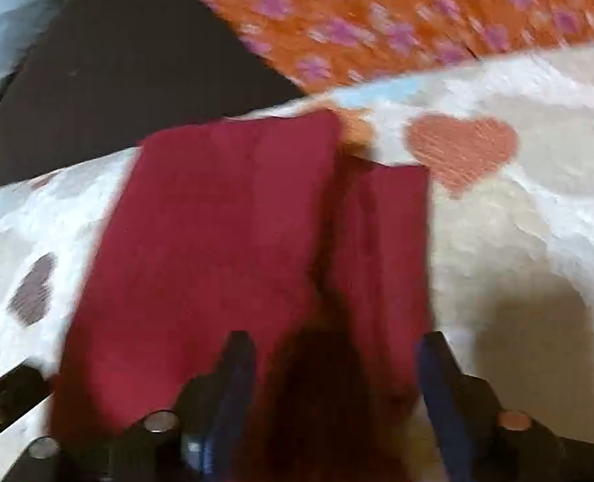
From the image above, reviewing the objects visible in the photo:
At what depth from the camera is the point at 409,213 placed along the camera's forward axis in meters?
0.238

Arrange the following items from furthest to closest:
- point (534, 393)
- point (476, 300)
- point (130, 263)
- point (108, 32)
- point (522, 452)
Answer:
point (108, 32), point (130, 263), point (476, 300), point (534, 393), point (522, 452)

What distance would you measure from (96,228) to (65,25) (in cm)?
25.2

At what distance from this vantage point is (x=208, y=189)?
0.253m

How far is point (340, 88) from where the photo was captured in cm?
41.2

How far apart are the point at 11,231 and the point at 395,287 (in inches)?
17.73

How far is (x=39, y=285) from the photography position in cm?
33.7

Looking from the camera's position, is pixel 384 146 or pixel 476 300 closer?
pixel 476 300

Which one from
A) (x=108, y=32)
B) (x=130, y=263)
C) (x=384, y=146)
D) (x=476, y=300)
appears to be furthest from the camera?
(x=108, y=32)

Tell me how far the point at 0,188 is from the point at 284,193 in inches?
21.69

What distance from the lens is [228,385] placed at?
0.090 metres

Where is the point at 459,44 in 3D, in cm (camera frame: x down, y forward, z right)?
(-20.2, 36.0, 16.3)

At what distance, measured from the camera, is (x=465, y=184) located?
257 mm

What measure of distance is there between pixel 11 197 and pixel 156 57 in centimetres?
29.3

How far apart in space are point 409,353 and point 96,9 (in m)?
0.448

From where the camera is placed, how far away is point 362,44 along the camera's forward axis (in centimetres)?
37.7

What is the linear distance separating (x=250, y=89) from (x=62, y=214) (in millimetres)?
245

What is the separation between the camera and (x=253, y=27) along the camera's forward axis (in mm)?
372

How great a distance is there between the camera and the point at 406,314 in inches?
7.97

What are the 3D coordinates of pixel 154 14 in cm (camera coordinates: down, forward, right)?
(-23.4, 36.2, -15.3)

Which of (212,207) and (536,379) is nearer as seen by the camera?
(536,379)

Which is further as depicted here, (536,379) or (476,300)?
(476,300)

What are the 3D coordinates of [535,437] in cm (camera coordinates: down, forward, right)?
(3.9, 6.4, 4.6)
